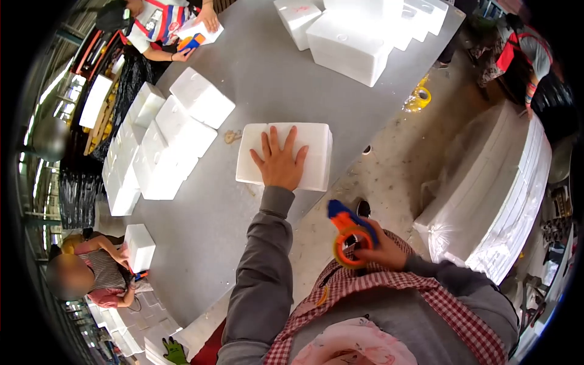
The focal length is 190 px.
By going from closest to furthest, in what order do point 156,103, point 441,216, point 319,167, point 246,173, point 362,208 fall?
point 319,167
point 246,173
point 156,103
point 441,216
point 362,208

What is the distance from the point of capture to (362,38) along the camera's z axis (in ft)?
1.42

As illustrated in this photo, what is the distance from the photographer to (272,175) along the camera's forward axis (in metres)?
0.39

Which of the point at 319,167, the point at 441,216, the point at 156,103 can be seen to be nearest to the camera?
the point at 319,167

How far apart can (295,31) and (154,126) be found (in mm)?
603

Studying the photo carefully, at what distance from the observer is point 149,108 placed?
633mm

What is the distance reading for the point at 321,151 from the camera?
1.309 feet

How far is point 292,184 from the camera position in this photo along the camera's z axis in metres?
0.39

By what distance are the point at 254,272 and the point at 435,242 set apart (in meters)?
1.09

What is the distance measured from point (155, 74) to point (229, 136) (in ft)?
5.07

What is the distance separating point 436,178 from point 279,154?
114.8cm

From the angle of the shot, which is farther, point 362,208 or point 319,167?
point 362,208

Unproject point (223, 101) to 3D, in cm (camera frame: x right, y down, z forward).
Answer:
(-25.7, -26.4, 55.3)

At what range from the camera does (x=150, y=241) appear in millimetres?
652

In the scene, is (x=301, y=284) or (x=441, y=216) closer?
(x=441, y=216)

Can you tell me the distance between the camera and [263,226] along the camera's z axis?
1.106ft

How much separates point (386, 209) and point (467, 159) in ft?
2.48

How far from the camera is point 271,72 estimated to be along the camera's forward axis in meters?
0.59

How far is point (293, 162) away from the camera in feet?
1.30

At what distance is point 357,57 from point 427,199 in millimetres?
1057

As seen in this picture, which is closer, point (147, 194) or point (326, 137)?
point (326, 137)

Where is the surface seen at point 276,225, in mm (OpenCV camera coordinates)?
(-43, 85, 342)

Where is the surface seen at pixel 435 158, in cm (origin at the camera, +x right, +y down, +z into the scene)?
(96.2, -15.2, 106.5)
